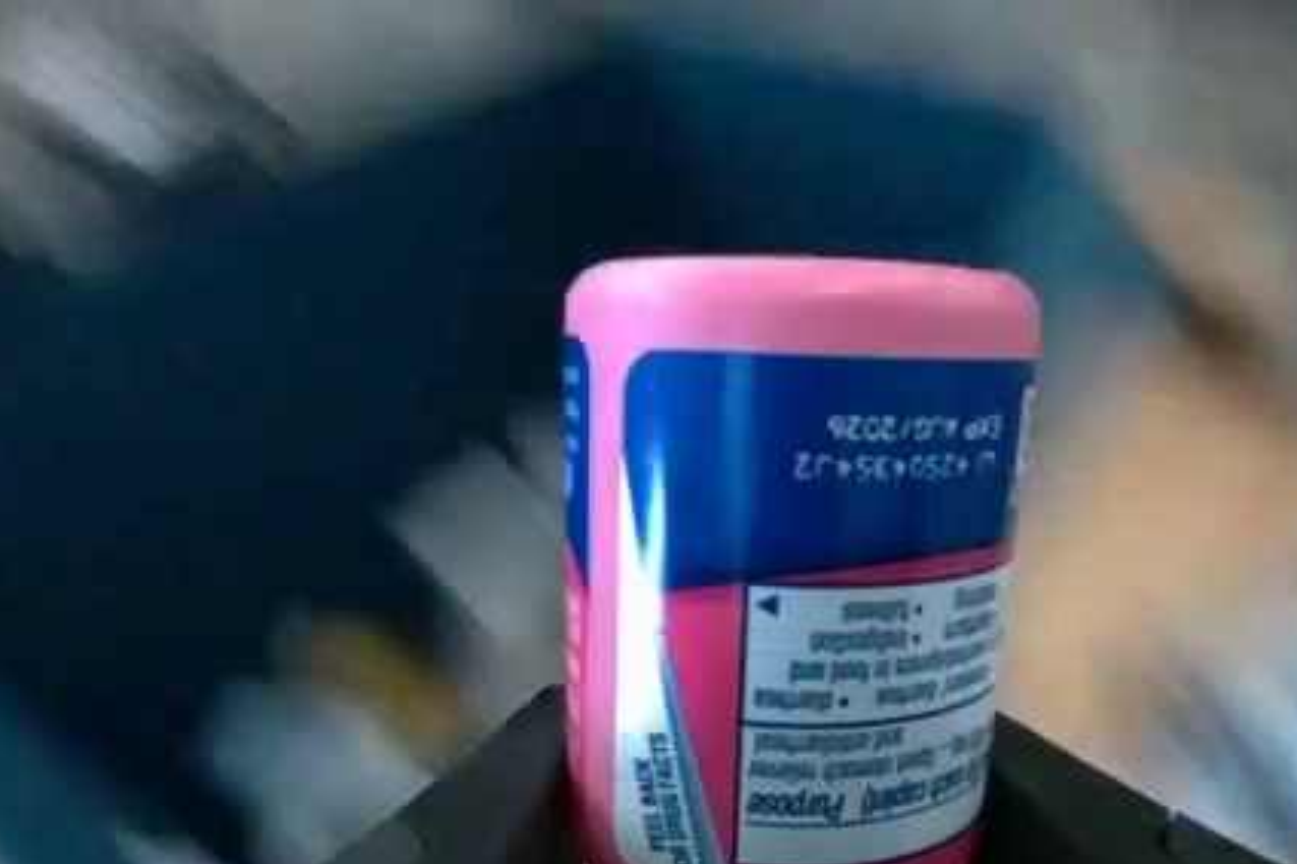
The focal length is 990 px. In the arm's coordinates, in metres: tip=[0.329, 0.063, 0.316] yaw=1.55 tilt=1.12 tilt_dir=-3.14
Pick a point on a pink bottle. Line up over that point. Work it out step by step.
Pink bottle: at (804, 615)
Where the gripper would land: (753, 732)
Offset right in the picture: about 0.001 m
Offset up in the picture: about -0.018 m (measured parallel to the ground, though from here the point appears above the landing spot)
Picture right, in the arm's axes = (cos(yaw), sin(yaw)) = (cos(1.55), sin(1.55)) = (0.021, 1.000)
Picture up, in the arm's axes = (-sin(yaw), cos(yaw)) = (-1.000, 0.021)
Move = offset right * picture right + offset up * picture up = 0.001 * (0.021, 1.000) + (-0.018) * (-1.000, 0.021) = (0.018, 0.001) m
New position = tip + move = (0.329, 0.063) + (0.018, 0.001) = (0.347, 0.064) m
Distance to move = sqrt(0.018^2 + 0.001^2) = 0.018 m
Already lined up (within 0.02 m)? 0.018 < 0.02, so yes
